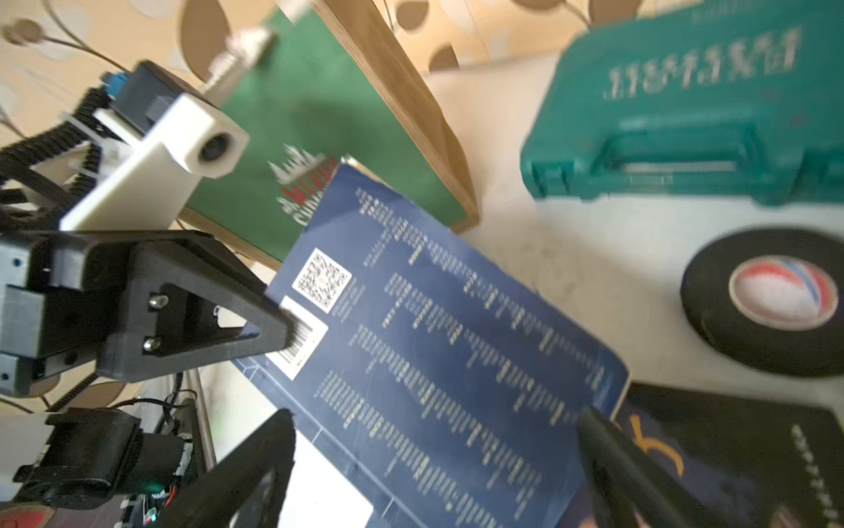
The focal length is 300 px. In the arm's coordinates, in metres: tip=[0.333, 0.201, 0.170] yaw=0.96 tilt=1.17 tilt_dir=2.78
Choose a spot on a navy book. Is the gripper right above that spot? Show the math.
Navy book: at (435, 378)
Where the gripper would land: (500, 449)
Error right in the image: about -0.022 m
Error up in the image: about 0.028 m
Image right, in the arm's axes = (cos(yaw), sin(yaw)) = (cos(0.96), sin(0.96)) = (0.574, 0.819)
Image up, in the arm's axes = (-sin(yaw), cos(yaw)) = (-0.819, 0.574)
Move = error right * image right + error up * image up = -0.022 * (0.574, 0.819) + 0.028 * (-0.819, 0.574) = (-0.036, -0.002) m
New position = tip + move = (0.333, 0.201) + (-0.036, -0.002) = (0.297, 0.199) m
Distance to move = sqrt((-0.036)^2 + (-0.002)^2) = 0.036 m
Lined up (within 0.02 m)? 0.036 >= 0.02, so no
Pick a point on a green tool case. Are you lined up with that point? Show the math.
Green tool case: at (696, 101)
Where the gripper would land: (500, 449)
Error right in the image: about 0.170 m
Error up in the image: about 0.212 m
Image right, in the arm's axes = (cos(yaw), sin(yaw)) = (cos(0.96), sin(0.96)) = (0.574, 0.819)
Image up, in the arm's axes = (-sin(yaw), cos(yaw)) = (-0.819, 0.574)
Move = error right * image right + error up * image up = 0.170 * (0.574, 0.819) + 0.212 * (-0.819, 0.574) = (-0.076, 0.261) m
New position = tip + move = (0.333, 0.201) + (-0.076, 0.261) = (0.257, 0.462) m
Distance to move = sqrt((-0.076)^2 + 0.261^2) = 0.272 m
Lined up (within 0.02 m)? 0.272 >= 0.02, so no
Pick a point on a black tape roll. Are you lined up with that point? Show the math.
Black tape roll: at (734, 338)
Where the gripper would land: (500, 449)
Error right in the image: about 0.128 m
Error up in the image: about 0.058 m
Image right, in the arm's axes = (cos(yaw), sin(yaw)) = (cos(0.96), sin(0.96)) = (0.574, 0.819)
Image up, in the arm's axes = (-sin(yaw), cos(yaw)) = (-0.819, 0.574)
Move = error right * image right + error up * image up = 0.128 * (0.574, 0.819) + 0.058 * (-0.819, 0.574) = (0.026, 0.138) m
New position = tip + move = (0.333, 0.201) + (0.026, 0.138) = (0.359, 0.339) m
Distance to move = sqrt(0.026^2 + 0.138^2) = 0.140 m
Lined up (within 0.02 m)? 0.140 >= 0.02, so no
